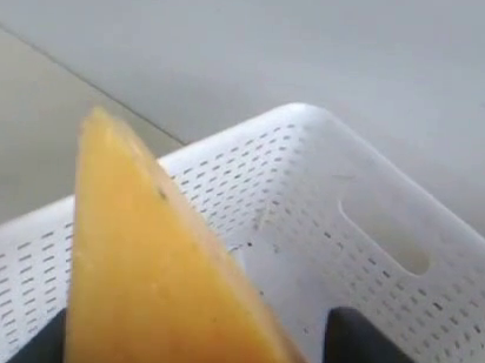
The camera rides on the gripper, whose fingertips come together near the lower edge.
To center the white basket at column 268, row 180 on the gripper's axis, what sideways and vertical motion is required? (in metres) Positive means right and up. [+0.035, -0.031]
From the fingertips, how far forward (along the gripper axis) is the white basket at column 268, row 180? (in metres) 0.195
